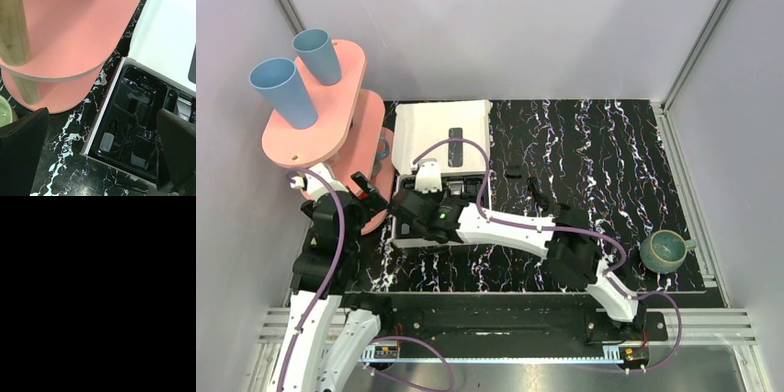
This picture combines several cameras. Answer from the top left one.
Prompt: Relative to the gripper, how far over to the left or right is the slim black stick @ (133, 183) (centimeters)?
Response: 5.8 right

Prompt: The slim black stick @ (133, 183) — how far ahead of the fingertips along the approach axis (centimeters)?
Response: 1.5

